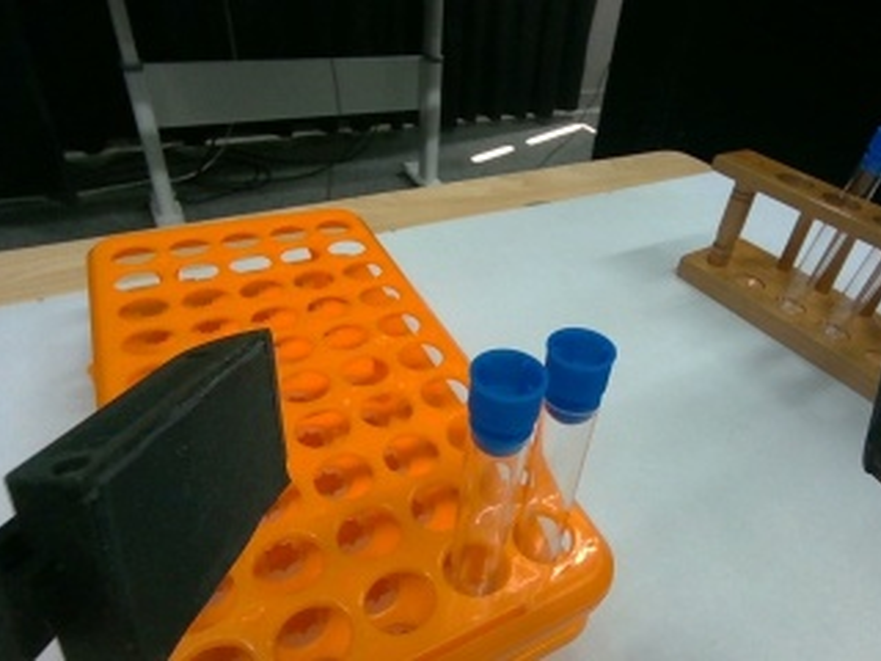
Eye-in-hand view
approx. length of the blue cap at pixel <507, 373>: 2.3 centimeters
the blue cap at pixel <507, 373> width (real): 1.5 centimeters
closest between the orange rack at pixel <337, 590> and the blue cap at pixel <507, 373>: the blue cap
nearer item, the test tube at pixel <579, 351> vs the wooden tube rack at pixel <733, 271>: the test tube
